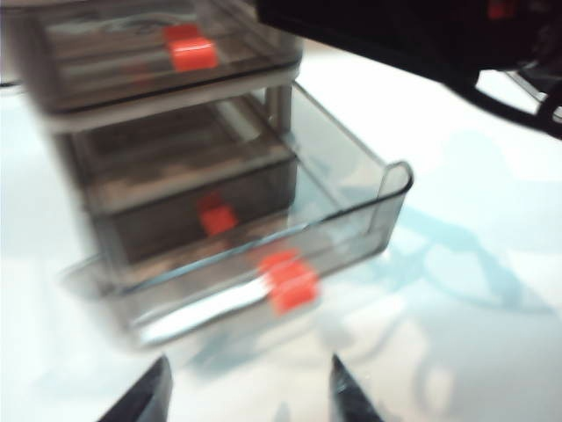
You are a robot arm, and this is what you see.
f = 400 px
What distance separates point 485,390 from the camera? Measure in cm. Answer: 19.7
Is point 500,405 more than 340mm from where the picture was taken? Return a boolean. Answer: False
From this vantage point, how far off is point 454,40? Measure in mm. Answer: 138
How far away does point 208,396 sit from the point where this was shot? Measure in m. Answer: 0.190
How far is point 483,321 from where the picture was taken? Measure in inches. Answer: 8.8
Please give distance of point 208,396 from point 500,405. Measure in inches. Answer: 5.5
